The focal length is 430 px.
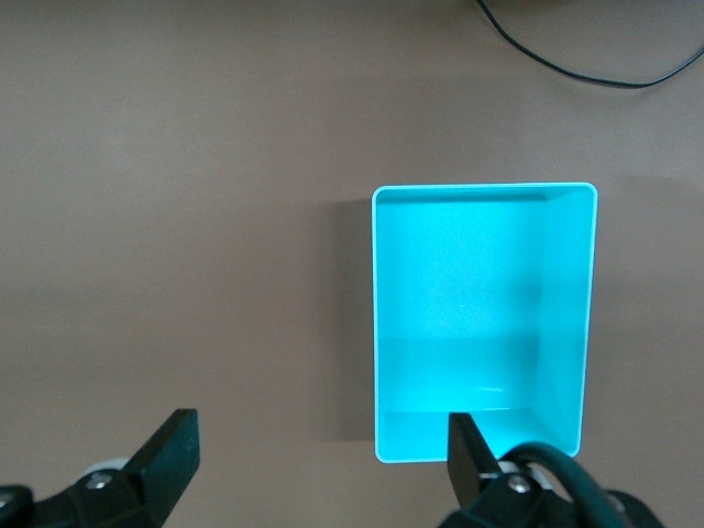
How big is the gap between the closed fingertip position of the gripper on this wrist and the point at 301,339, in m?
0.419

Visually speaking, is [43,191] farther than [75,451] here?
No

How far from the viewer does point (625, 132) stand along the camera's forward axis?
21.17 inches

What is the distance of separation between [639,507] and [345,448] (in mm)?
552

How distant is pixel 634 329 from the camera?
22.72 inches

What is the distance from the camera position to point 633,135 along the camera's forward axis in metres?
0.539

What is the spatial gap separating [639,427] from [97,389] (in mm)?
765

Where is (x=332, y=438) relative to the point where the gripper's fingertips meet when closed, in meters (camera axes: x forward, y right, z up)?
(0.435, -0.020, -0.184)

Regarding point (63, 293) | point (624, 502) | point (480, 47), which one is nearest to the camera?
point (624, 502)

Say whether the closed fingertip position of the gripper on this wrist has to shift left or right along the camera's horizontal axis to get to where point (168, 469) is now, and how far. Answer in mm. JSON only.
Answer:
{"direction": "left", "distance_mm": 45}

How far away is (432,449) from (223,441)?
0.296m

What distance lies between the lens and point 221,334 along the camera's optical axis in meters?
0.576

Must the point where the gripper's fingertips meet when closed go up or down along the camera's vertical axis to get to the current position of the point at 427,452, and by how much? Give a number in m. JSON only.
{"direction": "down", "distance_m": 0.157}

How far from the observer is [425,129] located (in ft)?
1.760

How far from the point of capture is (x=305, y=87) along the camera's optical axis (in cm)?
52.8

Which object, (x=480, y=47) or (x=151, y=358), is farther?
(x=151, y=358)

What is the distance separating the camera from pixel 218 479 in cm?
60.7

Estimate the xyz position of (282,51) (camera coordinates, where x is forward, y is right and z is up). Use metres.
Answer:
(0.522, -0.089, 0.265)

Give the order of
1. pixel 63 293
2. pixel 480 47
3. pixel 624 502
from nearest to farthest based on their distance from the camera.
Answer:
1. pixel 624 502
2. pixel 480 47
3. pixel 63 293

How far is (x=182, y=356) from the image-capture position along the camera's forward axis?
0.580 meters

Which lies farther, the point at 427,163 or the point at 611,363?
the point at 611,363

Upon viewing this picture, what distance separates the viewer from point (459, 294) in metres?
0.568

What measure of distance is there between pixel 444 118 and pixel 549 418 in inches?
16.07

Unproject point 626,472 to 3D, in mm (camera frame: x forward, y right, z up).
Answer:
(609, 392, -299)

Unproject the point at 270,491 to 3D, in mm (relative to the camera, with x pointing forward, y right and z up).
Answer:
(611, -122, -326)

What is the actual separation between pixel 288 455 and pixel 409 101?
1.666ft

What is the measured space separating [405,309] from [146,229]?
356 mm
